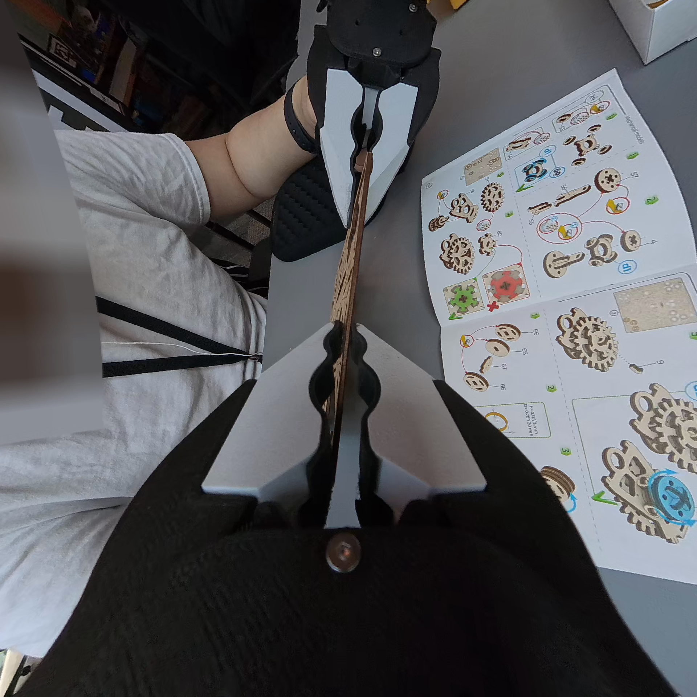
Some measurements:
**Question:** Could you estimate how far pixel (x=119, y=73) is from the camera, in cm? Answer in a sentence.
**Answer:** The distance between the lens and pixel (x=119, y=73) is 210.6cm.

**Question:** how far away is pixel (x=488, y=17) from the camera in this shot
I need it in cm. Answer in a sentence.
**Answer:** The depth at pixel (x=488, y=17) is 27.2cm.

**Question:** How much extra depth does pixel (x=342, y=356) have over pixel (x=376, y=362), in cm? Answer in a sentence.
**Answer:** With pixel (x=376, y=362) set to zero depth, pixel (x=342, y=356) sits at 3.4cm.

